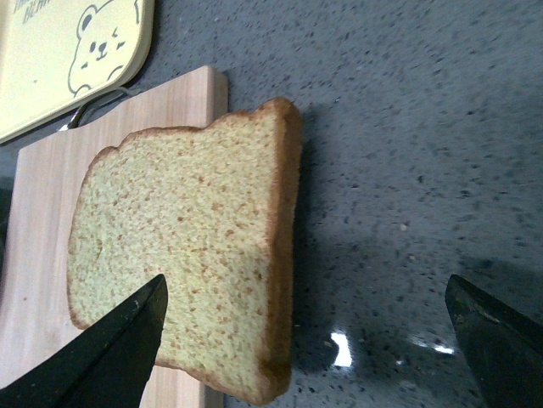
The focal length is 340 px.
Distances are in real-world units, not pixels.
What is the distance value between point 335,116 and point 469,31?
0.059 m

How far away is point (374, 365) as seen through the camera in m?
0.127

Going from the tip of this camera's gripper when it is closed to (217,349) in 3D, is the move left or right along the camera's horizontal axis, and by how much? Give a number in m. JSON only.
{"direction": "left", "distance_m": 0.029}

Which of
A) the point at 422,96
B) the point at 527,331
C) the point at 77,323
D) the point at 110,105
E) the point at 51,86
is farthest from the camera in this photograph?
the point at 51,86

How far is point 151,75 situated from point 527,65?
0.215m

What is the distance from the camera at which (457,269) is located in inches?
4.57

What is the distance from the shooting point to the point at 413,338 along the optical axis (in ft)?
0.395

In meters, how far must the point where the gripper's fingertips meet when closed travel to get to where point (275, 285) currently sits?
0.025

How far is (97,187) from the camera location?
190 mm

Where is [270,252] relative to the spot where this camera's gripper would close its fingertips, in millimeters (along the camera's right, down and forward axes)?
(-9, -6, 26)

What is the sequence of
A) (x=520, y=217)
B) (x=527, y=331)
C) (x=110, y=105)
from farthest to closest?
(x=110, y=105) > (x=520, y=217) > (x=527, y=331)

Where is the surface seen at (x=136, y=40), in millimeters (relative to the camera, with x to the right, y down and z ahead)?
(-97, -119, 238)

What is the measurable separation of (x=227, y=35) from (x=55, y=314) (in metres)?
0.215

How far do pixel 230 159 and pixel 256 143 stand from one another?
0.014 metres

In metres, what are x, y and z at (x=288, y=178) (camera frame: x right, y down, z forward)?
(0.006, -0.012, 0.133)

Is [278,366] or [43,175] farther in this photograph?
[43,175]

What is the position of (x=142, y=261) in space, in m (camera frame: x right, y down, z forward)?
(-0.062, 0.025, 0.160)

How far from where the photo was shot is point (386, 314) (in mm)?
127

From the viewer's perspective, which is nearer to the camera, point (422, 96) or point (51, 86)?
point (422, 96)

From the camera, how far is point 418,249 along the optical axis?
0.407 feet

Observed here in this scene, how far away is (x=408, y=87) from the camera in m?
0.136

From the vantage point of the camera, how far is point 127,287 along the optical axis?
16.2cm

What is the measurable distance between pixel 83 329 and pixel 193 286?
8.2cm

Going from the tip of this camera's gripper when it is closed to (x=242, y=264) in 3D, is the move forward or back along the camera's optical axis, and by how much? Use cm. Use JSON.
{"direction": "forward", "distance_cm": 3.0}

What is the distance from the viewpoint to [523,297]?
0.345 feet

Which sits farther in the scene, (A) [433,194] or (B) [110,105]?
(B) [110,105]

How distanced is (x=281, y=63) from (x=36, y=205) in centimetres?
22.6
